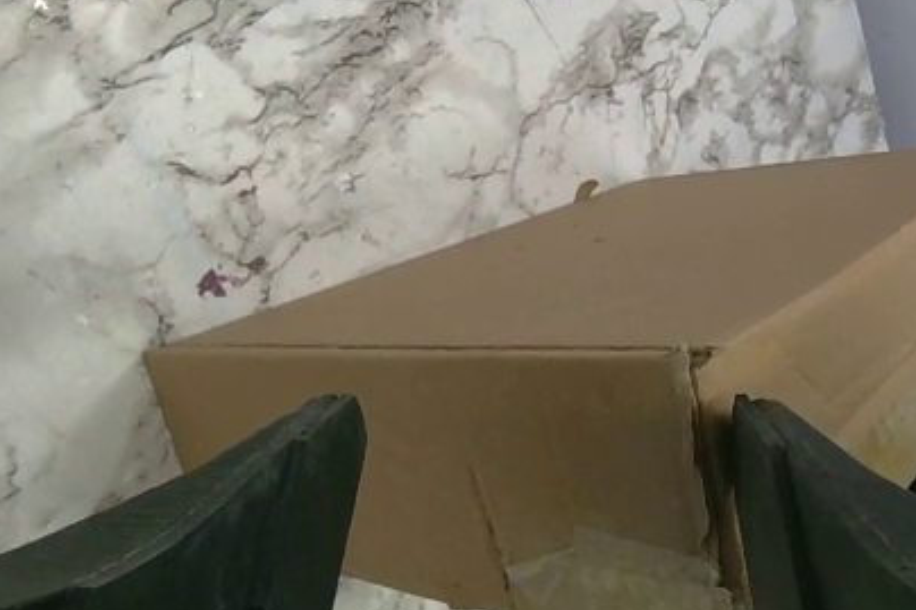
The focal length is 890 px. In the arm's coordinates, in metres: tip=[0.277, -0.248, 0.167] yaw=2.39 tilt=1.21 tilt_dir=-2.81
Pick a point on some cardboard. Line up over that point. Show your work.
Cardboard: pixel (545, 370)
Where the gripper would land: (122, 410)
Offset right in the picture ≈ 0.005 m
Offset up in the picture ≈ 0.008 m
Picture right, in the arm's axes = (cos(yaw), sin(yaw)) = (cos(2.39), sin(2.39)) = (-0.731, 0.683)
Picture up, in the arm's axes = (-sin(yaw), cos(yaw)) = (-0.683, -0.731)
Move = offset right * picture right + offset up * picture up = 0.005 * (-0.731, 0.683) + 0.008 * (-0.683, -0.731) = (-0.009, -0.002) m
New position = tip + move = (0.277, -0.248) + (-0.009, -0.002) = (0.268, -0.250) m
Distance to move = sqrt((-0.009)^2 + (-0.002)^2) = 0.009 m
Lined up before the move (within 0.02 m)? 0.009 < 0.02, so yes
